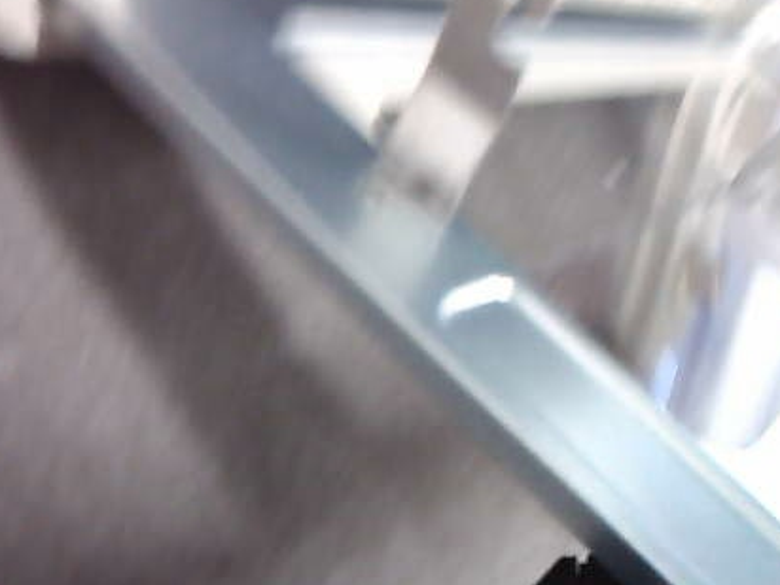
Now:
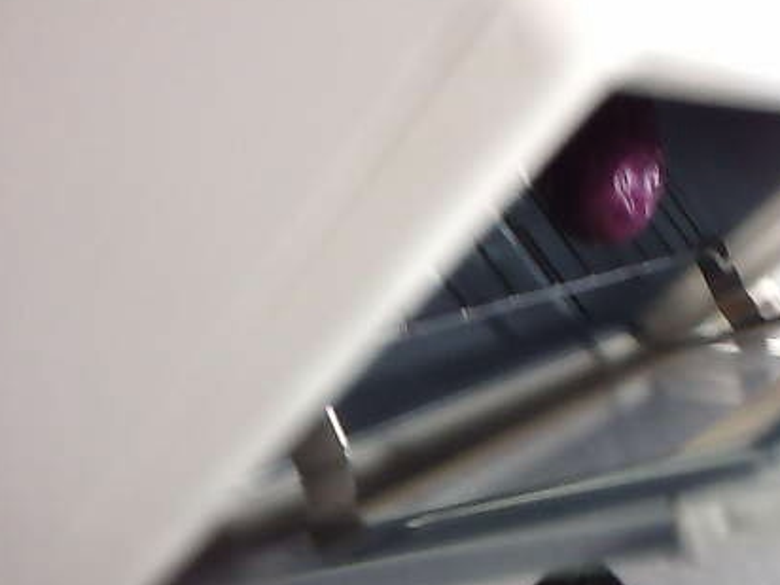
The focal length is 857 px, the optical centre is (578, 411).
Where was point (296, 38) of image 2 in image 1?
out of view
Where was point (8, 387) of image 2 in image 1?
out of view
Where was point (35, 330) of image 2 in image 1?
out of view
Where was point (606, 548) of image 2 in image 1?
moved
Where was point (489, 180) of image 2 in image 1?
out of view
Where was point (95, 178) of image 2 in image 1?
out of view
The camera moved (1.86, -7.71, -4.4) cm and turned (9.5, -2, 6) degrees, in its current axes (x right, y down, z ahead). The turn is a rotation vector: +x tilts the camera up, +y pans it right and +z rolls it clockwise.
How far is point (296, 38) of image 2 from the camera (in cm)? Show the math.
Match in image 1: out of view, so can't triangulate
Estimated depth ≈ 10.0 cm
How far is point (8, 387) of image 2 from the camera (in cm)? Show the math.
Match in image 1: out of view, so can't triangulate
Estimated depth ≈ 15.2 cm
